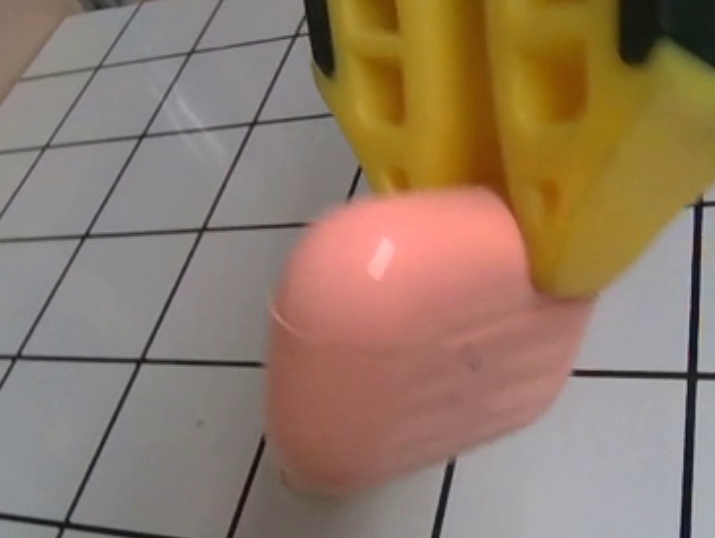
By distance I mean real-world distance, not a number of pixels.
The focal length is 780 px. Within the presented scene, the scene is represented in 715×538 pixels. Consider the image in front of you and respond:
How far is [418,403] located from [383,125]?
0.045 meters

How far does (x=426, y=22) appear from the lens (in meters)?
0.113

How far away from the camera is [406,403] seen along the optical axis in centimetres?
10.3

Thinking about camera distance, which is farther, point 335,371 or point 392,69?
point 392,69

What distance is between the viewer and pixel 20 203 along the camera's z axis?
2.026ft

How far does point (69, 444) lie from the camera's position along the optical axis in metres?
0.436

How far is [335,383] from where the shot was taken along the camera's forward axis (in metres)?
0.098

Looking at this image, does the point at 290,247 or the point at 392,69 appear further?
the point at 290,247

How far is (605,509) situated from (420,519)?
0.079 metres

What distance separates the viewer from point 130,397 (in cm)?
44.2

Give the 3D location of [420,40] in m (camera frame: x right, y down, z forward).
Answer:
(0.009, -0.032, 0.114)

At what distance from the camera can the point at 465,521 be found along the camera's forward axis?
32.0 cm

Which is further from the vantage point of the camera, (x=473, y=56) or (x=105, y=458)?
(x=105, y=458)

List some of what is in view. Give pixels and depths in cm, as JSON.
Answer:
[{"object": "case", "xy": [406, 351], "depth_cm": 9.9}]

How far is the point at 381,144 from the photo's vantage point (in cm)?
12.4

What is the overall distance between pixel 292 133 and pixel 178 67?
0.561 feet

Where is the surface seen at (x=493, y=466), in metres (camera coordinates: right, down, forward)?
(0.059, 0.086, 0.331)

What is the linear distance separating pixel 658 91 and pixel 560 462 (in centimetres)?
25.9
